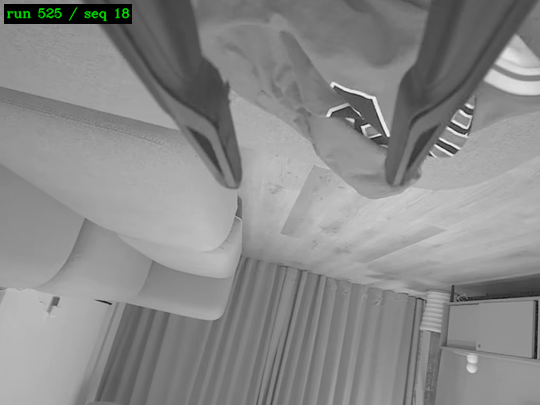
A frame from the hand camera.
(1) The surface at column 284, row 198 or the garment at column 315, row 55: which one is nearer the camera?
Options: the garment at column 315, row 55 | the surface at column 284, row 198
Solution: the garment at column 315, row 55
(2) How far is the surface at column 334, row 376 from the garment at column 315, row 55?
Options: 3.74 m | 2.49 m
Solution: 3.74 m
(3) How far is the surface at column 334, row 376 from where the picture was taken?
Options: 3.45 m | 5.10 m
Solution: 3.45 m
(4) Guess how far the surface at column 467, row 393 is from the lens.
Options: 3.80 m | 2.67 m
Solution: 2.67 m
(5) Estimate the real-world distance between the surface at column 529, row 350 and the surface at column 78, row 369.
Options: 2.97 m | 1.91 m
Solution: 2.97 m
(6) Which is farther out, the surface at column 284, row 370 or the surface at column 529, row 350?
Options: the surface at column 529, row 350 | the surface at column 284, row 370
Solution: the surface at column 284, row 370
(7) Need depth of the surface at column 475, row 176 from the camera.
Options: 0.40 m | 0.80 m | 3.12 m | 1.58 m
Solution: 0.40 m
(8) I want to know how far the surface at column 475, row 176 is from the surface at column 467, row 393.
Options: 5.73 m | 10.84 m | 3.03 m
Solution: 3.03 m
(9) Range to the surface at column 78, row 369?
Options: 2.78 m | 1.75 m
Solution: 2.78 m
